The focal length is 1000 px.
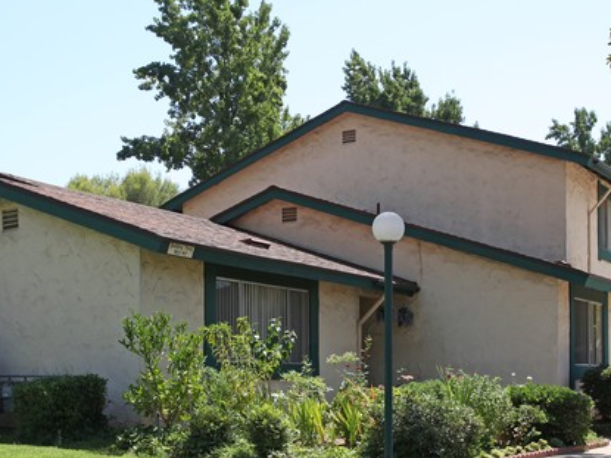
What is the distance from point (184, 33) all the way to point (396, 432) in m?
32.2

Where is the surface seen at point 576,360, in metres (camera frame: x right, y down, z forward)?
(5.39, 2.61, 19.84)

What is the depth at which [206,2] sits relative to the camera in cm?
4181

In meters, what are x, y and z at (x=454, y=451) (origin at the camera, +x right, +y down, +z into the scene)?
(1.78, 2.66, 11.91)

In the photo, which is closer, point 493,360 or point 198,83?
point 493,360

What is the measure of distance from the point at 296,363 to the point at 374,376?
3.44m

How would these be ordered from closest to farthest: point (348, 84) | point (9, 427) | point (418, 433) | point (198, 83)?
point (418, 433)
point (9, 427)
point (198, 83)
point (348, 84)

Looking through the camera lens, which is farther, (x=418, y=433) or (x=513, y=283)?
(x=513, y=283)

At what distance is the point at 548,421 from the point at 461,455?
11.3ft

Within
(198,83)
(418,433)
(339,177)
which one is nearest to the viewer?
(418,433)

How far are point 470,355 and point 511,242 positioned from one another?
2.73 m

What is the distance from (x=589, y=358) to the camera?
2085 centimetres

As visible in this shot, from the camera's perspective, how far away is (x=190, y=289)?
49.1 feet

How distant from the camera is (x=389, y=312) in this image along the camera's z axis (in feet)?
37.7

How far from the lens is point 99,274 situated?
47.2 ft

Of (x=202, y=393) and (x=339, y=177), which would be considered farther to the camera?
(x=339, y=177)

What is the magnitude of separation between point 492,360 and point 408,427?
7537 mm

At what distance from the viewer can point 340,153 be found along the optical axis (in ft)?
75.0

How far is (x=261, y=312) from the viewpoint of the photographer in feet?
54.7

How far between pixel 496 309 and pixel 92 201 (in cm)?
791

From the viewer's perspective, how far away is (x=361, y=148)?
888 inches

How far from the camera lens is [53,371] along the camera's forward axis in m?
14.6

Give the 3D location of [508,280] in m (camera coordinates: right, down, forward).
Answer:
(3.85, 0.98, 18.93)
